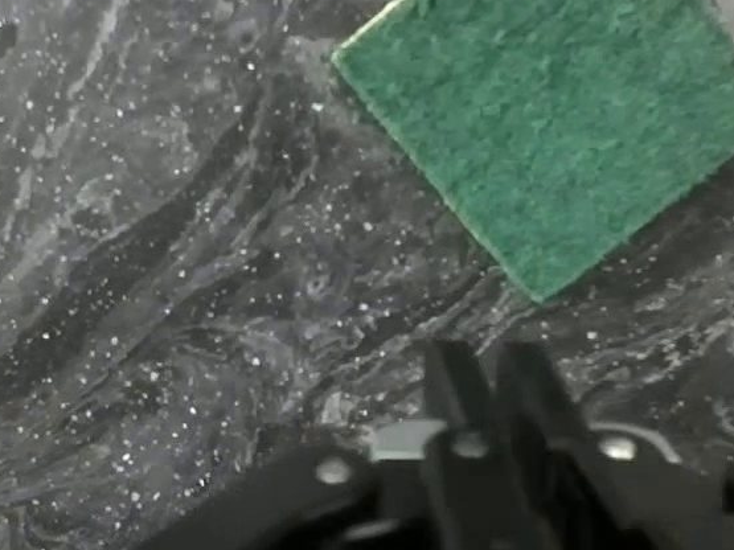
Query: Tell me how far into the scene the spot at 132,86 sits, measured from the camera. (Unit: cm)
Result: 24.3 cm.
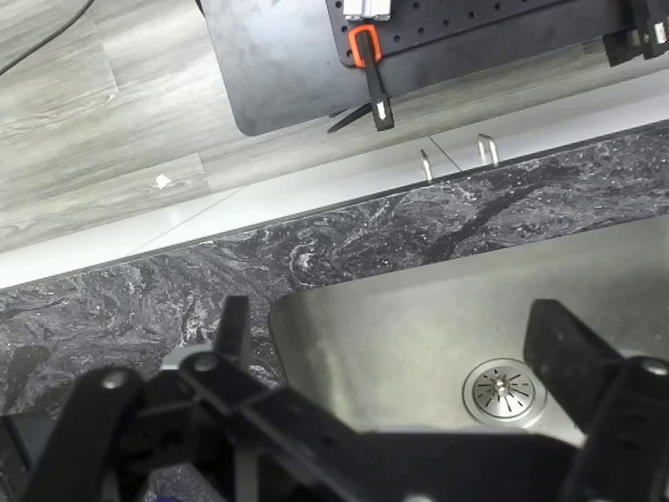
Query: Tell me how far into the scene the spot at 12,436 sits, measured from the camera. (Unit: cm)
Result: 76.2 cm.
